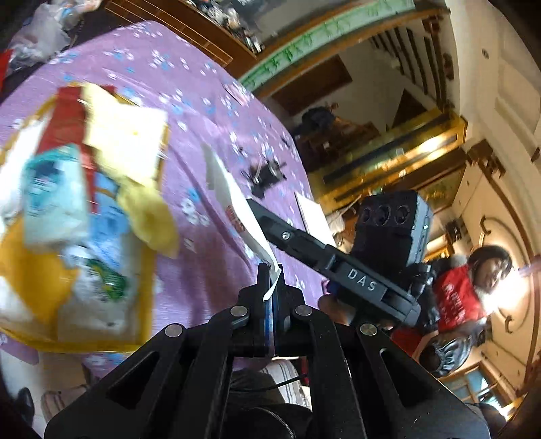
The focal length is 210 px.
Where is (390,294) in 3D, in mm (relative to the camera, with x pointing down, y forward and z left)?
(46, 109, -76)

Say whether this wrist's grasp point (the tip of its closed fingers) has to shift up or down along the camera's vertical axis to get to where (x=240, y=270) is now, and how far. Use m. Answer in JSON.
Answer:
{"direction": "down", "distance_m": 0.043}

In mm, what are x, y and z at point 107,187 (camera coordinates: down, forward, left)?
(-30, 139, 139)

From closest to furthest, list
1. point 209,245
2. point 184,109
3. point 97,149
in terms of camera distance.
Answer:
point 97,149 → point 209,245 → point 184,109

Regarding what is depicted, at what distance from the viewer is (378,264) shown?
0.16 metres

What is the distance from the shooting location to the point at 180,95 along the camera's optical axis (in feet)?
1.24

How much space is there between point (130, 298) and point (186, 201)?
0.18 meters

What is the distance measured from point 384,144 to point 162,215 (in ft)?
8.58

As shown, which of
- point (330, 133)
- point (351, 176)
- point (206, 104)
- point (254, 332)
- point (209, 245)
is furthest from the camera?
point (330, 133)

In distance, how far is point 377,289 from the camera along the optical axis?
4.22 inches

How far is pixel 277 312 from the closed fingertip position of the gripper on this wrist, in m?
0.05

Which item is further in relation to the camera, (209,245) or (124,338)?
(209,245)

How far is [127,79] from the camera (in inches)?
10.00

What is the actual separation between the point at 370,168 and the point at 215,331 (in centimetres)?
254.3

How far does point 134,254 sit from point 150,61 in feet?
1.53

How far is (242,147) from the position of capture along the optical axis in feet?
1.64

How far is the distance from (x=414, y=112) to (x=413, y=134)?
2356 millimetres

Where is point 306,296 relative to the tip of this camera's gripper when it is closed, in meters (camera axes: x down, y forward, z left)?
(0.133, 0.312, -0.086)

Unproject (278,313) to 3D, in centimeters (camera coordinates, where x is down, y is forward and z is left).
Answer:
(3.9, 8.3, -0.4)

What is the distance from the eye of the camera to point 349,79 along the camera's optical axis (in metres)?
3.85

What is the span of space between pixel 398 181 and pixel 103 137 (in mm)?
3422

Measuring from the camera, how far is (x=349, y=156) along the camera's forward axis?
2.42m

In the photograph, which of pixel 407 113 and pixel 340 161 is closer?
pixel 340 161

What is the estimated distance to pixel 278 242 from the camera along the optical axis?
0.467 ft

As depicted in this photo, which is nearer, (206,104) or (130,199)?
(130,199)

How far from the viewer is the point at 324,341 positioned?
61mm

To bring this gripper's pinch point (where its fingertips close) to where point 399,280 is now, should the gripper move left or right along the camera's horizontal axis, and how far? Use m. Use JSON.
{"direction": "right", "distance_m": 0.101}
